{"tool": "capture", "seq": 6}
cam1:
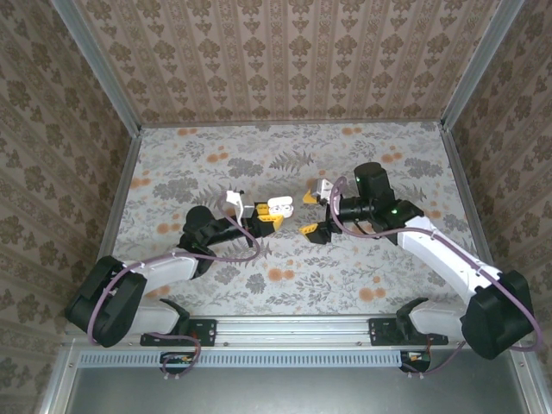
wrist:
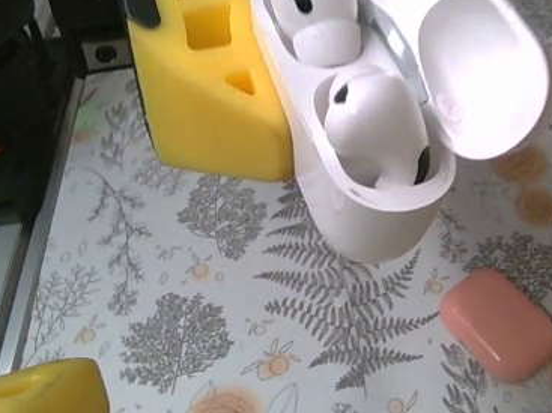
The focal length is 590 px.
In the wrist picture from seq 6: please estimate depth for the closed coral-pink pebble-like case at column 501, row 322 30.0 cm
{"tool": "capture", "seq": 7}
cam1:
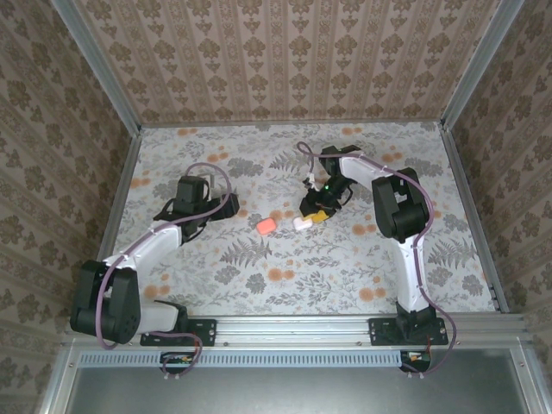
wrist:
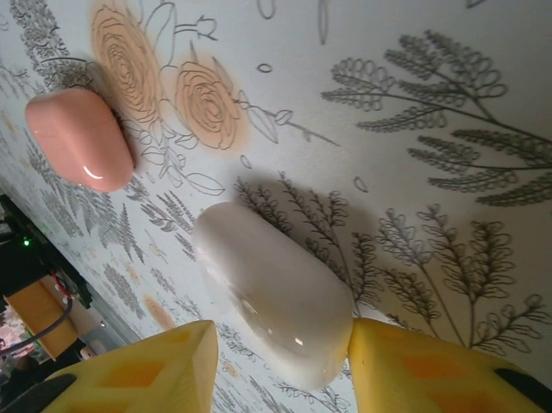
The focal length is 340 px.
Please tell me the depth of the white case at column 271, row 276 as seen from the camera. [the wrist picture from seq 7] 8.9 cm
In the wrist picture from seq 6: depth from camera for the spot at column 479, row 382 30.4 cm
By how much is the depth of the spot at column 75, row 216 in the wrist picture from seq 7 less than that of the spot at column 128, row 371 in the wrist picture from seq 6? 7.4 cm
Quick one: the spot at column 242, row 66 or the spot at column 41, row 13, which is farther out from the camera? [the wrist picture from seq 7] The spot at column 41, row 13
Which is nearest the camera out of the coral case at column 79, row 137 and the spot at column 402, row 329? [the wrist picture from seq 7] The spot at column 402, row 329
